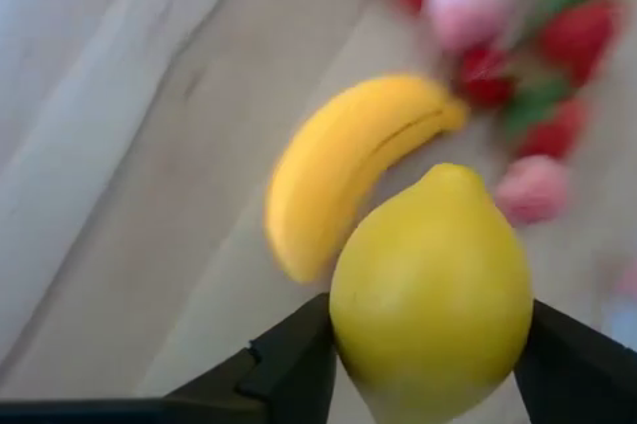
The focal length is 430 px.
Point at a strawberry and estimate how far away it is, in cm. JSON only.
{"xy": [554, 134], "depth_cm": 16.8}
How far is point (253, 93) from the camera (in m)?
0.18
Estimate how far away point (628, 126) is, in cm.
19.8
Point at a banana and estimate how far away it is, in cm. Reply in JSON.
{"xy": [380, 119], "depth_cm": 15.8}
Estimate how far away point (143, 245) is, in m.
0.17
